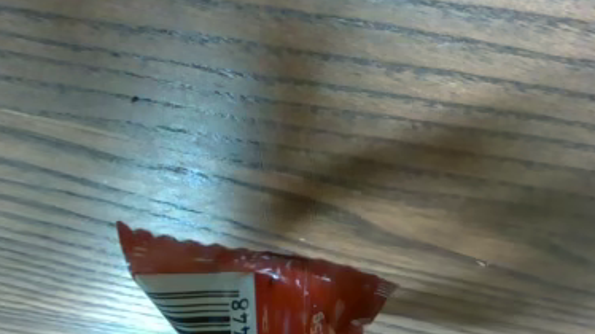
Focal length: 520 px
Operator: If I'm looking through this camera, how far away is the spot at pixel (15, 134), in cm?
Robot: About 12.2 centimetres.
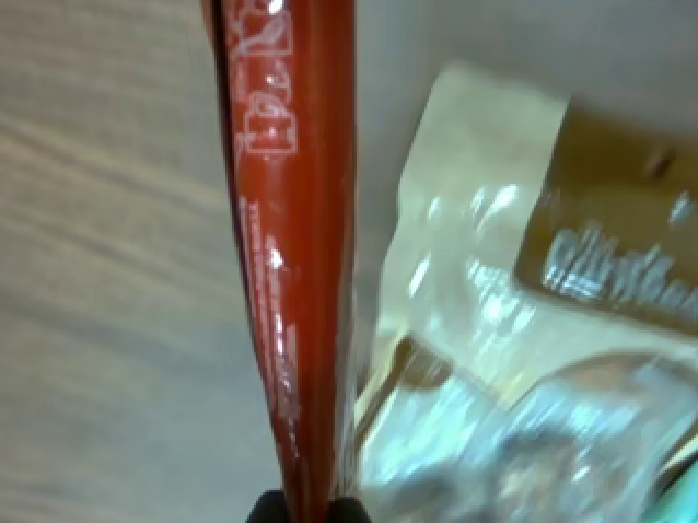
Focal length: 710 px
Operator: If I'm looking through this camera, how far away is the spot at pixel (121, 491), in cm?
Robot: About 31.8 centimetres.
